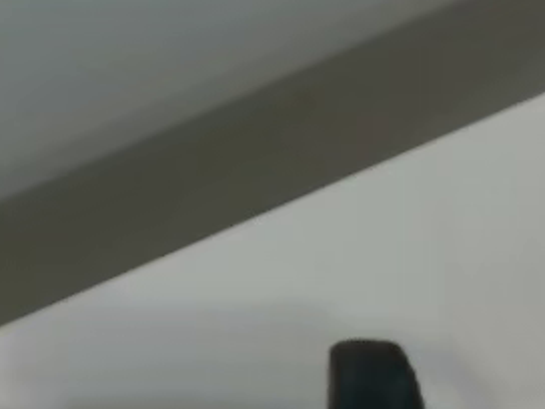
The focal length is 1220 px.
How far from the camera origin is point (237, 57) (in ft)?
1.33

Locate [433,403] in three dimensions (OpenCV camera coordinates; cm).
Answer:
(4.5, 5.6, 34.9)

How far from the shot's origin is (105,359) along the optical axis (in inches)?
13.57

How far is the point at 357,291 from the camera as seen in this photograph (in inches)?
13.96

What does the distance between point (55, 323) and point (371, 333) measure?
0.09 meters

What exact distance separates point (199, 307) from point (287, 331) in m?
0.03

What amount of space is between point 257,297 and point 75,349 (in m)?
0.05

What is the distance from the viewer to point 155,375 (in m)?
0.34

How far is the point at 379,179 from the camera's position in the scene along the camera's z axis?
36.5cm

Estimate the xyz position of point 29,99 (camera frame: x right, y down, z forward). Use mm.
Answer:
(-79, -34, 392)

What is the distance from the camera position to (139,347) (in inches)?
13.63

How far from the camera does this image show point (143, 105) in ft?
1.31

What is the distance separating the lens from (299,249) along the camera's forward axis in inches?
14.06

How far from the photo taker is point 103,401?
34.2 cm

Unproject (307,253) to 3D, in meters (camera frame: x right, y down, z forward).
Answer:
(0.010, 0.014, 0.357)

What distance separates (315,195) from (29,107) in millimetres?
100
